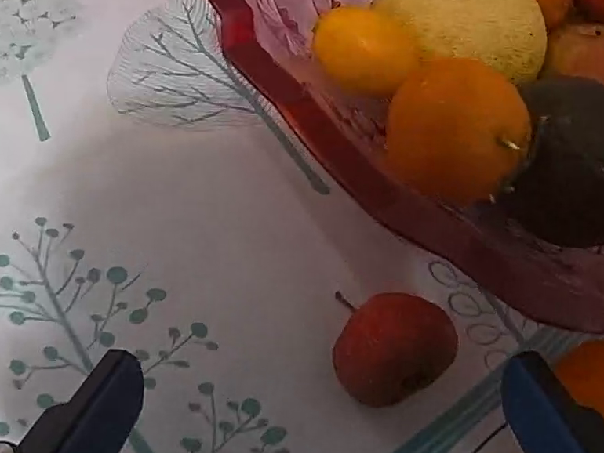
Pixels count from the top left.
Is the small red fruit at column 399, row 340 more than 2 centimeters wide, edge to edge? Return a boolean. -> true
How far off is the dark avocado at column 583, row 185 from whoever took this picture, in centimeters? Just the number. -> 12.3
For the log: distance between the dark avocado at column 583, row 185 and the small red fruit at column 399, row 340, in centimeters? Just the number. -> 6.9
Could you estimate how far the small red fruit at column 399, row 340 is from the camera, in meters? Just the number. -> 0.126
